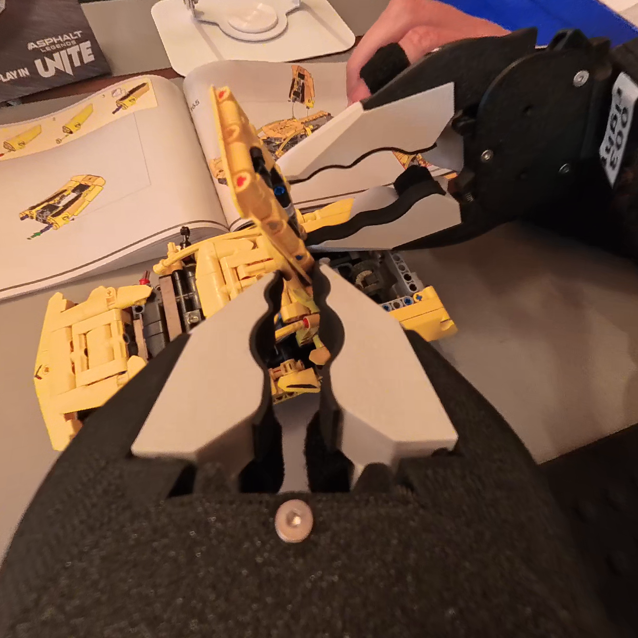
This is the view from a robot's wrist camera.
The z-distance from the camera to the yellow car @ (94, 342) is 18 centimetres.
Of pixel (358, 479) and pixel (187, 300), the lower depth value goes to pixel (358, 479).
The depth gap between pixel (258, 536) and the farther pixel (304, 226) is 17 centimetres.
